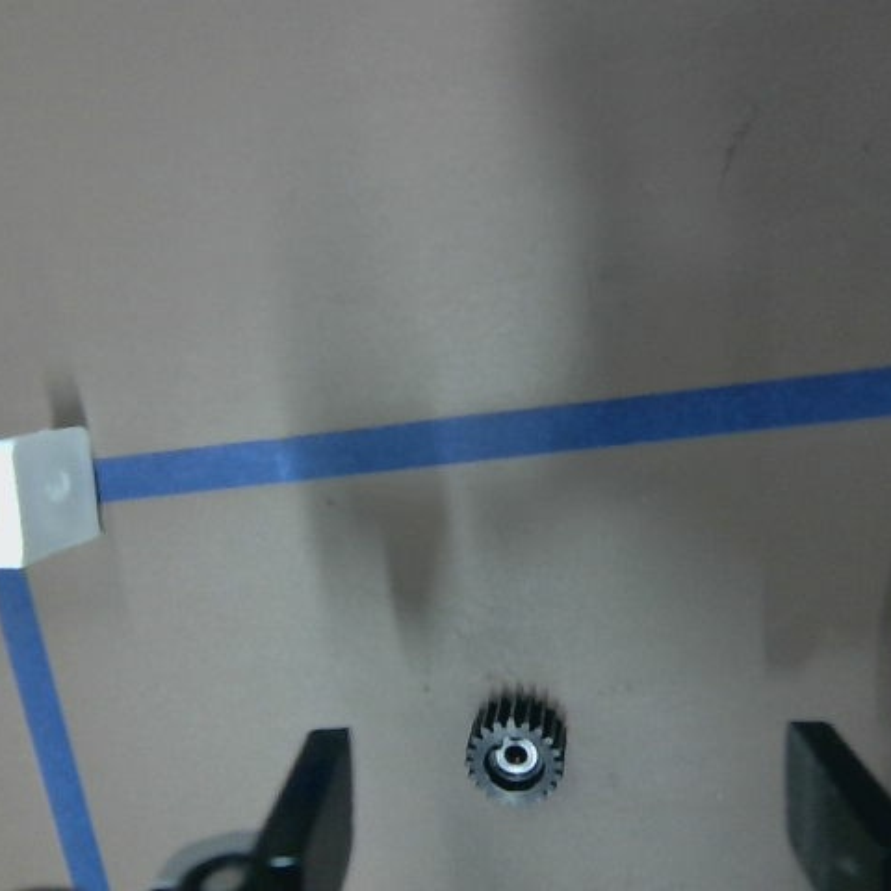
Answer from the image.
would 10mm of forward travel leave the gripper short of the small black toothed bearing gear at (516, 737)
yes

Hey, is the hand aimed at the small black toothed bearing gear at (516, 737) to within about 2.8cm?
yes

